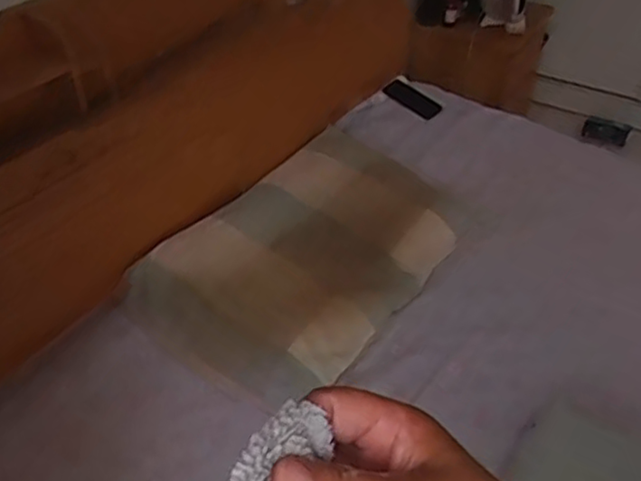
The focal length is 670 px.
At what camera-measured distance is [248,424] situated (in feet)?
3.44

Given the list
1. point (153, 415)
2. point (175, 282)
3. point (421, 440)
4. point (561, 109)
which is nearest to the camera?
point (421, 440)

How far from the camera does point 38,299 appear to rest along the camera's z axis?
1.05 meters

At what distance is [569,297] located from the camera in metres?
1.23

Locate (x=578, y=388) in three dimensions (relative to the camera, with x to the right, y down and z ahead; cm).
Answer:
(43.0, 24.7, 111.0)

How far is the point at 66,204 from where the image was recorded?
1.07 meters

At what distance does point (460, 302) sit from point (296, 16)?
70.0 centimetres

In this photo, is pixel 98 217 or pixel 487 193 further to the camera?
pixel 487 193

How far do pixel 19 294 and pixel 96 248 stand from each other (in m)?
0.14

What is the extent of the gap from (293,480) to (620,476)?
92.3 cm

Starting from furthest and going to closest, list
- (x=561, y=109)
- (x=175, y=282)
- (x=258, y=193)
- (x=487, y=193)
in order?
(x=561, y=109) → (x=487, y=193) → (x=258, y=193) → (x=175, y=282)

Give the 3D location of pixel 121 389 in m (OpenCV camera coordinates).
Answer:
(-0.307, 0.230, 1.028)

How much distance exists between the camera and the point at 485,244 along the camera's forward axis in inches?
54.03

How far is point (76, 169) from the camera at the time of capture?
1073 millimetres

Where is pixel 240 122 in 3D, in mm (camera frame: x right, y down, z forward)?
(-159, -236, 1332)

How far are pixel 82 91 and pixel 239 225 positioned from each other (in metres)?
0.34

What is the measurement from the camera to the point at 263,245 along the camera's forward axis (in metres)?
1.18

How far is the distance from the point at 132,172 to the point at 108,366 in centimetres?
32.6

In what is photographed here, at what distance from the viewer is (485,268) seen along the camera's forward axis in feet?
4.12

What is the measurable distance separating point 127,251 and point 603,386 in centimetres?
84.0

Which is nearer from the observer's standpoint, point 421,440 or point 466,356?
point 421,440

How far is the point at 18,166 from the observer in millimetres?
1010

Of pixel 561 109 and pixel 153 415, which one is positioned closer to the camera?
pixel 153 415
